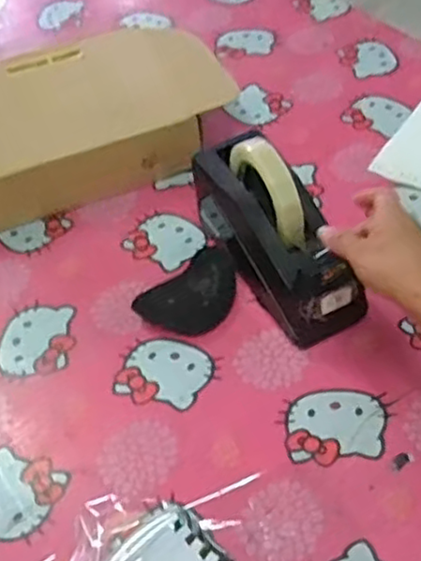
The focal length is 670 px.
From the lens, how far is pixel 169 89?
2.727ft

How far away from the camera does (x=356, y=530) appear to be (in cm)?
49.7

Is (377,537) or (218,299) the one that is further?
(218,299)

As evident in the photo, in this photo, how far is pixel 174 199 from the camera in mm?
763

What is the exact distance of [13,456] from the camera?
0.568 metres

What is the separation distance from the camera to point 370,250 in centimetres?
50.1

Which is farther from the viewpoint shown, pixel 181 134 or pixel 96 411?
pixel 181 134

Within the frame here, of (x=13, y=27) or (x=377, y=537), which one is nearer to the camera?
(x=377, y=537)

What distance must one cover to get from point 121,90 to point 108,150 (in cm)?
11.5

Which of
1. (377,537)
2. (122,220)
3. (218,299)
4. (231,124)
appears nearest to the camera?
(377,537)

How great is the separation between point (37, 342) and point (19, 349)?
0.018 meters

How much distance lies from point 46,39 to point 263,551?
2.669 feet

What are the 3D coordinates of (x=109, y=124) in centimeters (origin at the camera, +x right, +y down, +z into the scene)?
(-12.3, -19.0, 84.8)

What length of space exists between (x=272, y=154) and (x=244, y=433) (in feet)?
0.790

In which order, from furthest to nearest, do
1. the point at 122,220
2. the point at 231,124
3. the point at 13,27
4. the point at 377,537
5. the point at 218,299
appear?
the point at 13,27
the point at 231,124
the point at 122,220
the point at 218,299
the point at 377,537

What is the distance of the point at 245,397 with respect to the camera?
1.914ft

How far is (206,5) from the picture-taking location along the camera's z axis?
104.5 cm

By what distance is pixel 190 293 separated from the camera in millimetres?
633

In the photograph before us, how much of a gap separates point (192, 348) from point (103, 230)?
0.629 ft

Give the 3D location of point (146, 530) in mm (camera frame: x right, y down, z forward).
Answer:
(-36, 143, 378)

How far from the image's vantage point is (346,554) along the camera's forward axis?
0.486m

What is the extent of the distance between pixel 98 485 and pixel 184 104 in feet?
1.589

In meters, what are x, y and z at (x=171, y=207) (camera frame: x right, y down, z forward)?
(-0.043, -0.079, 0.753)
